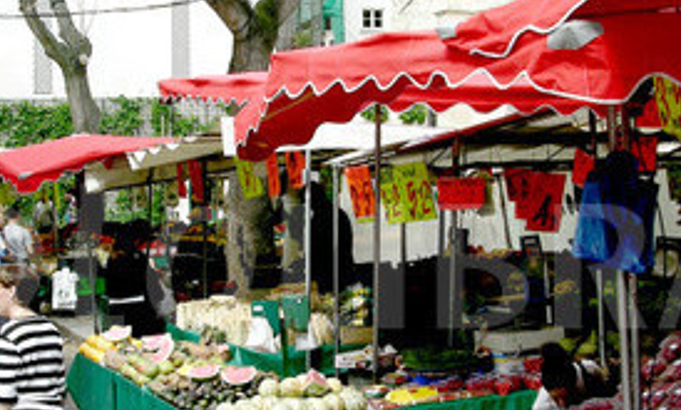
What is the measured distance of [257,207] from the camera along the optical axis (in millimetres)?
15522

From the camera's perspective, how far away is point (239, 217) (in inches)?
613

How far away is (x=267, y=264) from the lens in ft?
50.6

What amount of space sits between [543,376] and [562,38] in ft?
13.3

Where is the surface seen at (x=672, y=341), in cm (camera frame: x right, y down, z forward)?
(212, 88, 765)

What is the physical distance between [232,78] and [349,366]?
2462 mm

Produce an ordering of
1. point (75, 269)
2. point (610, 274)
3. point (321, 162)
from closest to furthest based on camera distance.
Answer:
point (610, 274) → point (321, 162) → point (75, 269)

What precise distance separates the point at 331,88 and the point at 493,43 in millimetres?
2171

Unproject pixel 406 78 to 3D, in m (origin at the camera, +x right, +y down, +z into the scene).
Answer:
(0.33, -0.63, 5.97)

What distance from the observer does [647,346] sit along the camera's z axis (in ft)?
35.0

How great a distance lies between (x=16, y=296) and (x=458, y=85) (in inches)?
111

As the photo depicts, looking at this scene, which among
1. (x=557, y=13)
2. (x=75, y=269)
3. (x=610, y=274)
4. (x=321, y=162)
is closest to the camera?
(x=557, y=13)

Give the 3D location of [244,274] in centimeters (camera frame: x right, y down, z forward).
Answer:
(-124, 90, 1530)

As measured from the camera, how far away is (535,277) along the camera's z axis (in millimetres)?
14198

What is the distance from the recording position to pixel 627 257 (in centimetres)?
521

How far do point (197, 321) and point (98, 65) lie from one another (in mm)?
30260

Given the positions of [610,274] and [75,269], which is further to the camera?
[75,269]

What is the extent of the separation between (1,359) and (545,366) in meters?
3.55

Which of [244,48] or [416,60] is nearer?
[416,60]

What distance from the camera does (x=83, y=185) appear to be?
1634 centimetres

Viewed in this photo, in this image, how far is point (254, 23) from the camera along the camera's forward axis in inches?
612

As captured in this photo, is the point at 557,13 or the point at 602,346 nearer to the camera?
the point at 557,13

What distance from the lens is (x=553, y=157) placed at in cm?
1376
